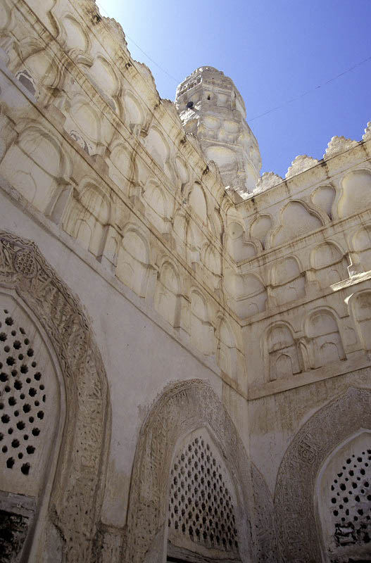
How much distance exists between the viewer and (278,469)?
6734mm

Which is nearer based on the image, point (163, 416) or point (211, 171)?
point (163, 416)

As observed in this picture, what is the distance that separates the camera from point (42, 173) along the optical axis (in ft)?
17.6

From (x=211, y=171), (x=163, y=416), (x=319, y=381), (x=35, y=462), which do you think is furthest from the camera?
(x=211, y=171)

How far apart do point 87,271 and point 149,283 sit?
1367mm

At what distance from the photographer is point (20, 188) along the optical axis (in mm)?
4938

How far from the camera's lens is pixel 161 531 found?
4.83m

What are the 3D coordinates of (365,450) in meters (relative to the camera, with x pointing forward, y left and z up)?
(6.26, -2.35, -2.21)

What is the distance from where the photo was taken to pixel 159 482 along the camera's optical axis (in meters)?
5.04

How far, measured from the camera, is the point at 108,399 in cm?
477

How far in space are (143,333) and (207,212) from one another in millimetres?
4585

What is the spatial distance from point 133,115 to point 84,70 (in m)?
1.32

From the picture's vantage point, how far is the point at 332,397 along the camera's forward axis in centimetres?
687

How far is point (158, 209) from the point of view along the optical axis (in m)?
7.79

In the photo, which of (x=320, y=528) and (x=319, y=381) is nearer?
(x=320, y=528)

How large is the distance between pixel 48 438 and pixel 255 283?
6.04 metres

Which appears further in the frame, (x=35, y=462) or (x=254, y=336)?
(x=254, y=336)

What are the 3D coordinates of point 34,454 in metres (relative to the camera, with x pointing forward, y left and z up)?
(3.82, 1.21, -1.39)

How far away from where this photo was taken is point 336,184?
9.62 m

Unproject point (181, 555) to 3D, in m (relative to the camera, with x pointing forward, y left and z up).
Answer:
(5.04, 0.04, -2.89)

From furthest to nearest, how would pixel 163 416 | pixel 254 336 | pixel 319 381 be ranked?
pixel 254 336 → pixel 319 381 → pixel 163 416

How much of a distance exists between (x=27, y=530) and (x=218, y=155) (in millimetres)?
13759

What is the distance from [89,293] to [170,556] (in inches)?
111
